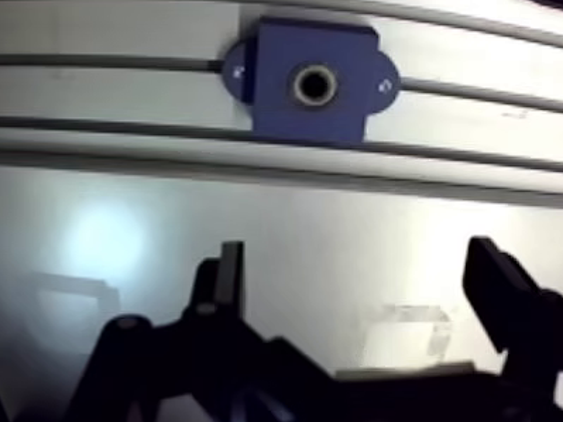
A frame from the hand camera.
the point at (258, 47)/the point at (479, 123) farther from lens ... the point at (479, 123)
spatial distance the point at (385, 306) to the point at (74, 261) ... 26 cm
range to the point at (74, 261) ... 42 cm
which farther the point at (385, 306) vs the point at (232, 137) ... the point at (385, 306)
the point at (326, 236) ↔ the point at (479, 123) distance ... 14 cm
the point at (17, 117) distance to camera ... 37 cm
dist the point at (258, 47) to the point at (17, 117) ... 20 cm
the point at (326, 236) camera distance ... 41 cm
